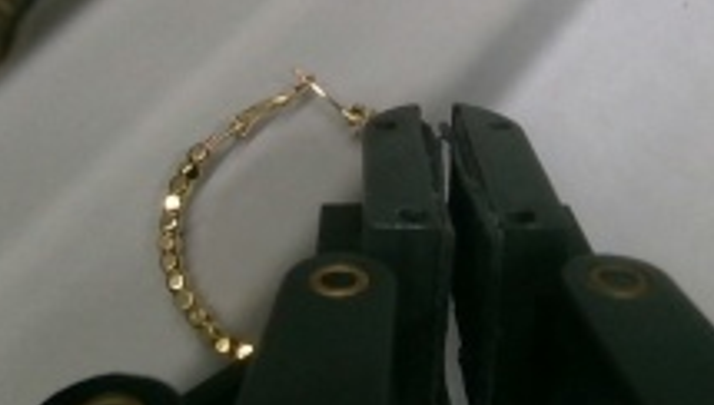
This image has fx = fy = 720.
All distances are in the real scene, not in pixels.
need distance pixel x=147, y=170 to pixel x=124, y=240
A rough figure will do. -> 1 centimeter or so.
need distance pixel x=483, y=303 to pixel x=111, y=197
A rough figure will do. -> 7 centimeters or so.
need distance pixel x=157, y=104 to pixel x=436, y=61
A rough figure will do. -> 5 centimeters or so.
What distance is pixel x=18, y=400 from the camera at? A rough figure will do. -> Close to 11 centimeters.
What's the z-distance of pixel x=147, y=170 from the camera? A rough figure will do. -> I'd say 12 centimeters.
